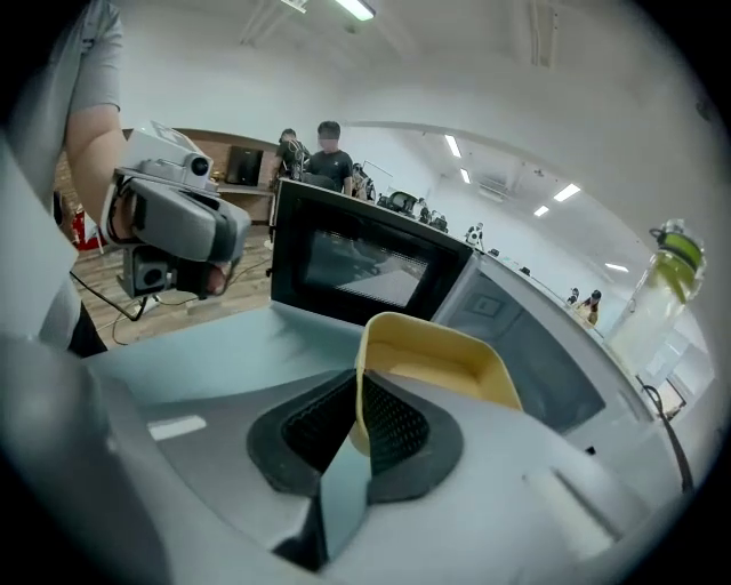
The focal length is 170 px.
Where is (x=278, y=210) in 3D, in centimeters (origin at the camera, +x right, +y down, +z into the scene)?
(-14.4, -13.2, 27.0)

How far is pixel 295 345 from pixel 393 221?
290 millimetres

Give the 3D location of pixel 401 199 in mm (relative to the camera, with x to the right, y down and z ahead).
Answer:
(432, -935, 1714)

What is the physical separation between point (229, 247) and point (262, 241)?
291.1 centimetres

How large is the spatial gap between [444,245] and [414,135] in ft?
17.674

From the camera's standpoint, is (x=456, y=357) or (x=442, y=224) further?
(x=442, y=224)

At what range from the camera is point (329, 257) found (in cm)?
32.4

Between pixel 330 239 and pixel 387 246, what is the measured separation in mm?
104

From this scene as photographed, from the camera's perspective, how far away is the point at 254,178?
6.539ft

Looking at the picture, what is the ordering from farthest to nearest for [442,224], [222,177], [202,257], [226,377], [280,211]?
[442,224] → [222,177] → [280,211] → [226,377] → [202,257]

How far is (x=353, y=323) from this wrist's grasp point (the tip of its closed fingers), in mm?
308

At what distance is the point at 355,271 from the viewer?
0.340m

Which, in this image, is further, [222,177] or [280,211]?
[222,177]

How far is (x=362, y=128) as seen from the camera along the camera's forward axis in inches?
113.34

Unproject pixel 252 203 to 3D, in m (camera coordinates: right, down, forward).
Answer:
(-1.916, -1.469, 2.614)

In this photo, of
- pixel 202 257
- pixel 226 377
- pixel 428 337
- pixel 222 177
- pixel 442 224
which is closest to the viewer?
pixel 202 257

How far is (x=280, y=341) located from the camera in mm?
307

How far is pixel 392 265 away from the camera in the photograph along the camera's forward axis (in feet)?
1.090

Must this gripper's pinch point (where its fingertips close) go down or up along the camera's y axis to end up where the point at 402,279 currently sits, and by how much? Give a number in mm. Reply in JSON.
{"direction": "up", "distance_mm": 68}

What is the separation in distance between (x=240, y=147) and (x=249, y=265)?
1.687 meters

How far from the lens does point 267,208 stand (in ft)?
9.472

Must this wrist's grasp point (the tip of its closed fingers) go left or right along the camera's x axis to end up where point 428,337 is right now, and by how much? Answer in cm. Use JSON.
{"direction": "right", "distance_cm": 7.4}

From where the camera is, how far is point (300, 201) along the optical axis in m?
0.265

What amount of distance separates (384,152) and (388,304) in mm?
4675

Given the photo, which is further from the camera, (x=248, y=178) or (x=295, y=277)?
(x=248, y=178)

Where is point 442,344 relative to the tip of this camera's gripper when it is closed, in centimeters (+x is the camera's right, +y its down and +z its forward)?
(9.1, 0.7, 5.8)

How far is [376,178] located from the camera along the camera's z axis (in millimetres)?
3960
